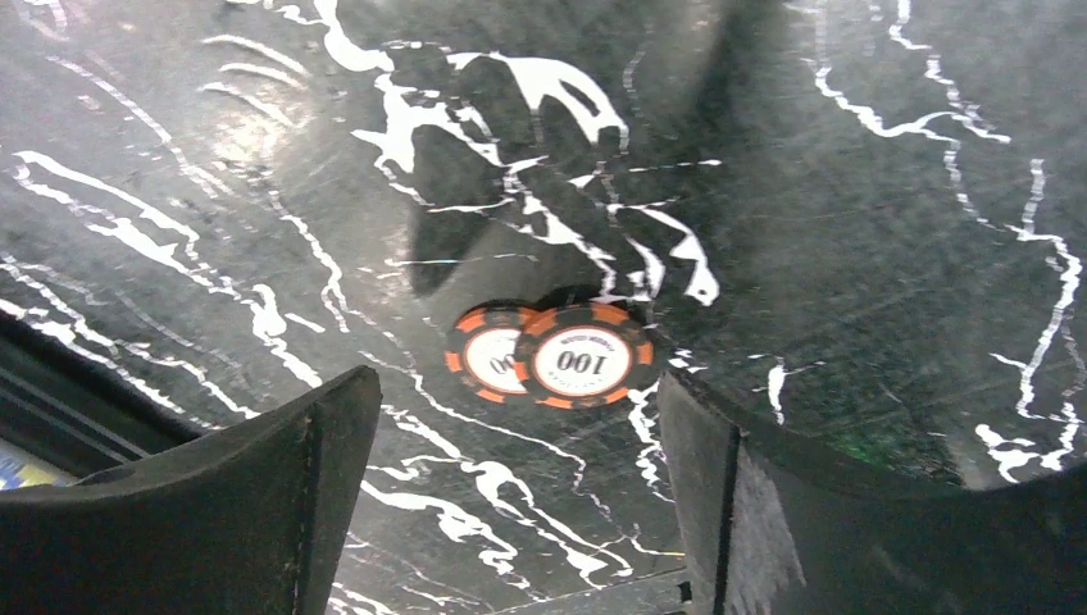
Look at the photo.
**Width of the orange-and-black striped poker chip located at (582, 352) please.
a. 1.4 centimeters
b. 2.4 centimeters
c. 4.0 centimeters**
c. 4.0 centimeters

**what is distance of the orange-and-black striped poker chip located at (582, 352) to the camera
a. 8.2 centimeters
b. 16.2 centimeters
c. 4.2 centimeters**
b. 16.2 centimeters

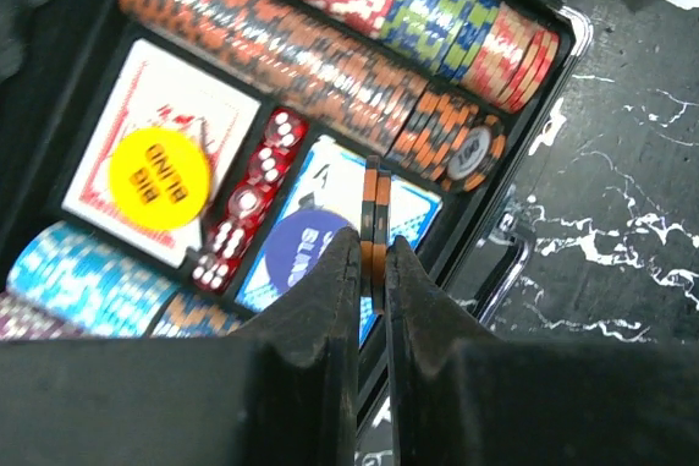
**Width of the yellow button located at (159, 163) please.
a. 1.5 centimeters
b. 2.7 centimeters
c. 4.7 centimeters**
c. 4.7 centimeters

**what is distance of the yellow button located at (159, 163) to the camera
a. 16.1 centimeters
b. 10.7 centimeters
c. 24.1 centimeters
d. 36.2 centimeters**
c. 24.1 centimeters

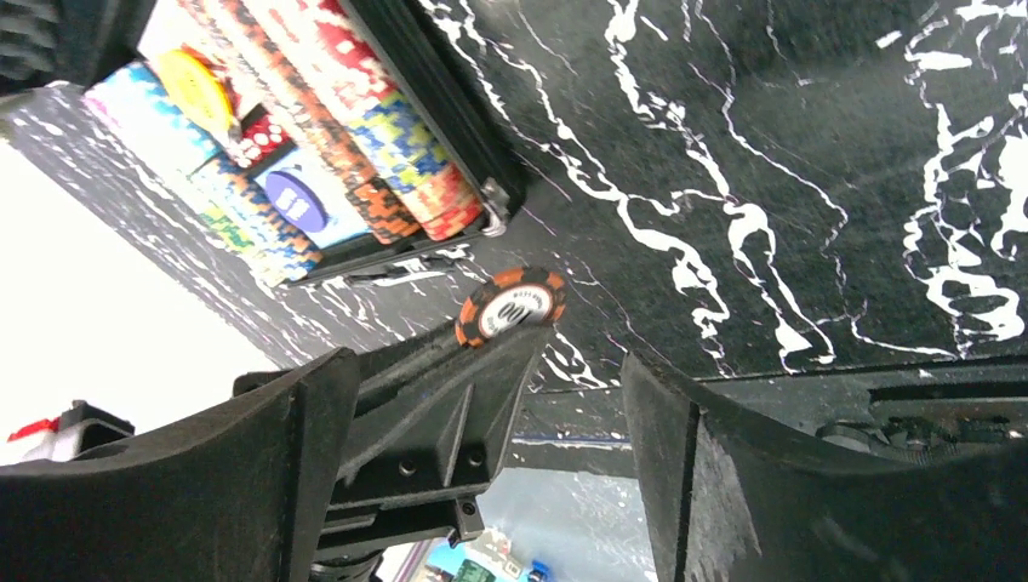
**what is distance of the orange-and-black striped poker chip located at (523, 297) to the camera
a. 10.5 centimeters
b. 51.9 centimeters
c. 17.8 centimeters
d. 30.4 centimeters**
c. 17.8 centimeters

